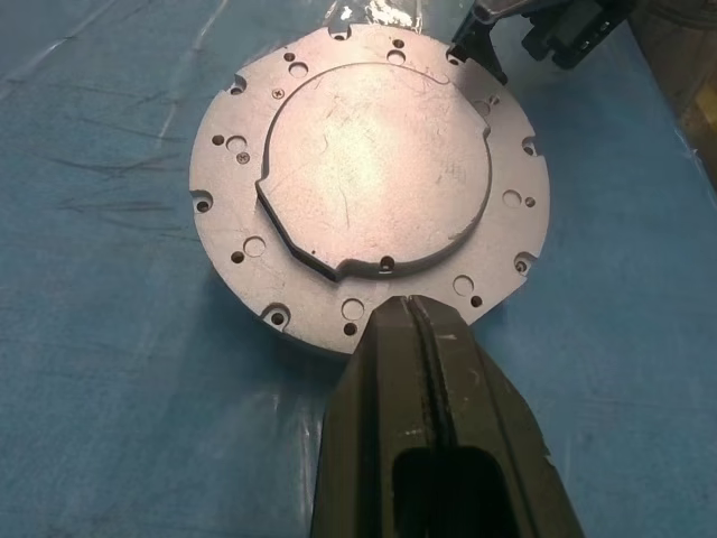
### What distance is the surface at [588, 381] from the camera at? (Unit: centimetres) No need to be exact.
13 cm or so.

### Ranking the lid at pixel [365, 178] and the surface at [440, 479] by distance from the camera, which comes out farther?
The lid at pixel [365, 178] is more distant.

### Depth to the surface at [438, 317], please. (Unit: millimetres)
Estimated at 82 mm.

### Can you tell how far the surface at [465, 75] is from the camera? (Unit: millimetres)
Roughly 130 mm.

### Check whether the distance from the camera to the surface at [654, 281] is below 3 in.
No

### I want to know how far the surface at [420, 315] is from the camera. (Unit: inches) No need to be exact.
Depth: 3 in.

